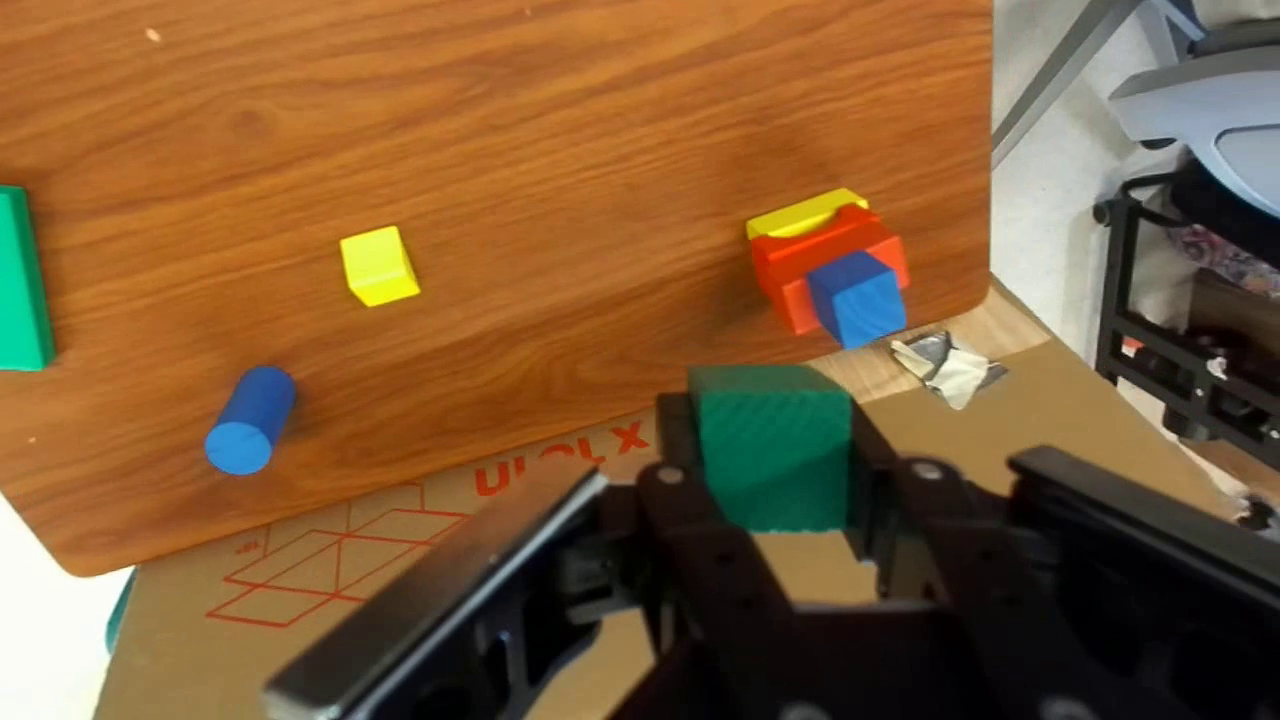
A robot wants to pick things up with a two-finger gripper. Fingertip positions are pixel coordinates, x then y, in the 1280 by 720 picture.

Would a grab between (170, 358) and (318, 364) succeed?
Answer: No

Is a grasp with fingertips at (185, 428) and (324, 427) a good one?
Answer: Yes

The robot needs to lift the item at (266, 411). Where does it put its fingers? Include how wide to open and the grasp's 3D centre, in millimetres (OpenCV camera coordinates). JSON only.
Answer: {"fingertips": [[201, 398], [303, 433]], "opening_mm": 51, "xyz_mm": [-205, 29, 388]}

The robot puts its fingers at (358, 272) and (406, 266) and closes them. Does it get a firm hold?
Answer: No

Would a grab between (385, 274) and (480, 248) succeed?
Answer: No

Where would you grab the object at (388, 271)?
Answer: [[333, 280], [432, 258]]

